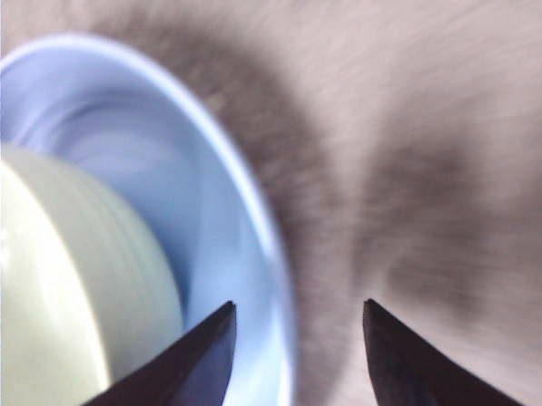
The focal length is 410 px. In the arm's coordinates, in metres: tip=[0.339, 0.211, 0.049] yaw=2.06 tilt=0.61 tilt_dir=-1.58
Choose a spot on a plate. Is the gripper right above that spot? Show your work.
Plate: pixel (209, 198)
Going straight down, the gripper lands at: (347, 288)
Offset right in the image ≈ -0.054 m
Offset up in the image ≈ 0.032 m
Image right, in the arm's axes = (cos(yaw), sin(yaw)) = (cos(2.06), sin(2.06)) = (-0.470, 0.883)
Image up, in the arm's axes = (-sin(yaw), cos(yaw)) = (-0.883, -0.470)
Move = offset right × image right + offset up × image up = -0.054 × (-0.470, 0.883) + 0.032 × (-0.883, -0.470) = (-0.003, -0.063) m
Goal = tip + move = (0.339, 0.211) + (-0.003, -0.063) = (0.336, 0.148) m
Distance to move = √((-0.003)² + (-0.063)²) = 0.063 m
Lined up (within 0.02 m)? 0.063 ≥ 0.02, so no
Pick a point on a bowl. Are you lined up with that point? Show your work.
Bowl: pixel (82, 299)
Going straight down, the gripper lands at: (347, 288)
Offset right in the image ≈ -0.049 m
Offset up in the image ≈ 0.006 m (as if seen from straight overhead; perspective puts the point's pixel below the landing spot)
Image right, in the arm's axes = (cos(yaw), sin(yaw)) = (cos(2.06), sin(2.06)) = (-0.470, 0.883)
Image up, in the arm's axes = (-sin(yaw), cos(yaw)) = (-0.883, -0.470)
Move = offset right × image right + offset up × image up = -0.049 × (-0.470, 0.883) + 0.006 × (-0.883, -0.470) = (0.018, -0.046) m
Goal = tip + move = (0.339, 0.211) + (0.018, -0.046) = (0.357, 0.165) m
Distance to move = √(0.018² + (-0.046)²) = 0.049 m
Lined up (within 0.02 m)? 0.049 ≥ 0.02, so no
